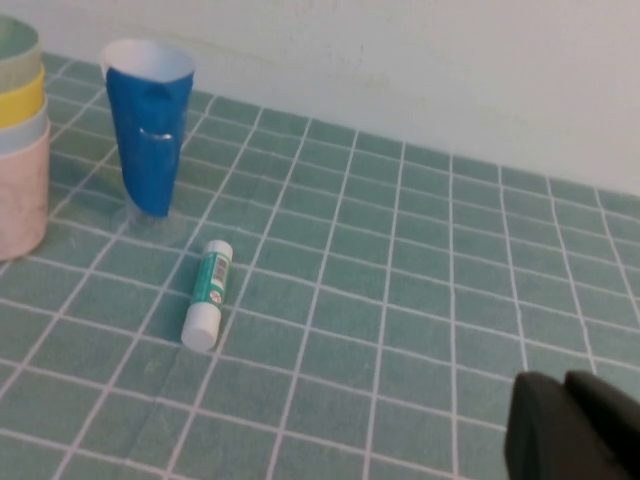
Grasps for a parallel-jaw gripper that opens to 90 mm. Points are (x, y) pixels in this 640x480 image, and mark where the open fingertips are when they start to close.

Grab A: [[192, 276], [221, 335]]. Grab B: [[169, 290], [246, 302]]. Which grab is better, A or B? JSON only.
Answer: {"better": "B", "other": "too_narrow"}

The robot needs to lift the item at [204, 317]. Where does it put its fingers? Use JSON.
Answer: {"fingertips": [[176, 292], [240, 302]]}

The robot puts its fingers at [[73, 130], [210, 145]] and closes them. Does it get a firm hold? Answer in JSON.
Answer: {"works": false, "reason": "slips"}

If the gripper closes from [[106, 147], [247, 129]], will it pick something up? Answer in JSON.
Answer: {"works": false, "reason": "slips"}

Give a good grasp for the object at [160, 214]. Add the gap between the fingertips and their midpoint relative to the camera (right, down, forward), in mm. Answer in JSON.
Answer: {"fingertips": [[82, 97], [209, 109]], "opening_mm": 76, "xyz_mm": [-102, -90, 378]}

